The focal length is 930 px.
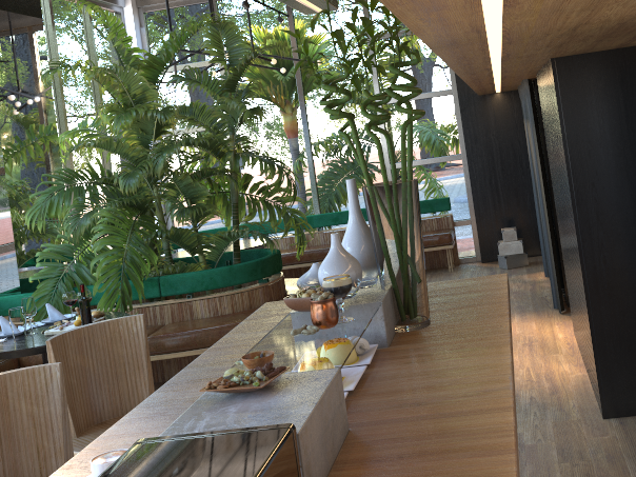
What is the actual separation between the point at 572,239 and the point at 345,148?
639 cm

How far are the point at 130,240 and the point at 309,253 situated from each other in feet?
12.4

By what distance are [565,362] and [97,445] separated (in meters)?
4.56

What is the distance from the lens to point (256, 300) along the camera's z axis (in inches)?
311

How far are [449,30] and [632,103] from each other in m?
2.65

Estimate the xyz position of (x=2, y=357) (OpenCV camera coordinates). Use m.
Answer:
(-1.92, 0.71, 6.04)

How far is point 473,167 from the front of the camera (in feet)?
37.0

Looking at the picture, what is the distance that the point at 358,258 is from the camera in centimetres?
339

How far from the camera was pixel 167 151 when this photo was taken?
775cm

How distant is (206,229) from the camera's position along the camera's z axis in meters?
12.2

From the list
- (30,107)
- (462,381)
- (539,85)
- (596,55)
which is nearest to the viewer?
(462,381)

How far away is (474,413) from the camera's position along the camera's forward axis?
231cm

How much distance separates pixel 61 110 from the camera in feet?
32.9

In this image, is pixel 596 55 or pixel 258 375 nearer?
pixel 258 375

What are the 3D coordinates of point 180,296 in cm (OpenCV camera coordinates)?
(-122, 50, 860)

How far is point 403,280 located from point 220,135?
528 centimetres

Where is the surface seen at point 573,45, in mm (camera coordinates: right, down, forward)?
(1196, -896, 4245)

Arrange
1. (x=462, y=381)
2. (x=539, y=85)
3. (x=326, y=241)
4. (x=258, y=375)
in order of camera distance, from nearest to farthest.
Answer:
(x=258, y=375), (x=462, y=381), (x=539, y=85), (x=326, y=241)

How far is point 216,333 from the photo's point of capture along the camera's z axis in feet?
24.0

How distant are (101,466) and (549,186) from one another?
6684 mm

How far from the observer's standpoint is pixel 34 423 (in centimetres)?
340

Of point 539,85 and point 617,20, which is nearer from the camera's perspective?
point 617,20

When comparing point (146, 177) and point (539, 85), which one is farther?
point (146, 177)
